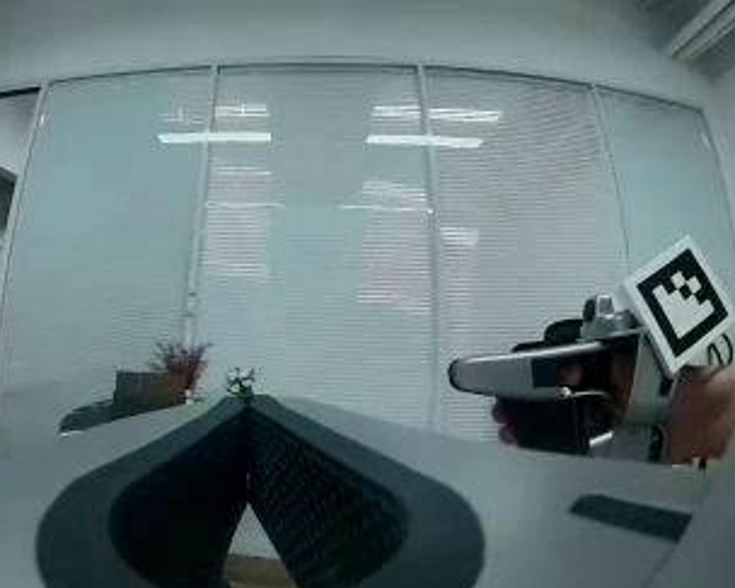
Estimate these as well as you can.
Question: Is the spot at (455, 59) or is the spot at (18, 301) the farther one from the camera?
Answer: spot at (455, 59)

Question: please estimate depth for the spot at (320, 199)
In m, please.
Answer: 1.60

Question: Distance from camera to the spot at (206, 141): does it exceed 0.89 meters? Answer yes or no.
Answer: Yes.

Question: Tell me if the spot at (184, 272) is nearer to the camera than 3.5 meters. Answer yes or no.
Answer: Yes.

